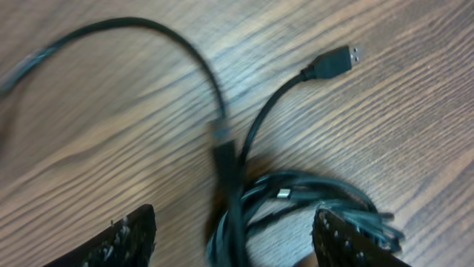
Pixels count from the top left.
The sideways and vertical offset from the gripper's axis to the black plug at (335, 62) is 3 in right and 2 in up.
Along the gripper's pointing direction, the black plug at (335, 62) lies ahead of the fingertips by 4 in.
